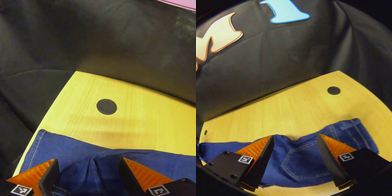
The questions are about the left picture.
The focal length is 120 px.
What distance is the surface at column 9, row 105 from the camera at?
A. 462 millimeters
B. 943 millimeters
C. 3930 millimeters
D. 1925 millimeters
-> A. 462 millimeters
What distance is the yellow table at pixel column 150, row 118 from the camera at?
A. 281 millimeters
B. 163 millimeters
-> A. 281 millimeters
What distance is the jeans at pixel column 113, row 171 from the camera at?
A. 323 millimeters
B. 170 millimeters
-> B. 170 millimeters
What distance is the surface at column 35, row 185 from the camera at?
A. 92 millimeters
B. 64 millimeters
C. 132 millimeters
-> B. 64 millimeters
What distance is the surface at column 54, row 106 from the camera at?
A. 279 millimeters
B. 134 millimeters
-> A. 279 millimeters
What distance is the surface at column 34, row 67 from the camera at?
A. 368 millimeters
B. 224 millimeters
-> A. 368 millimeters
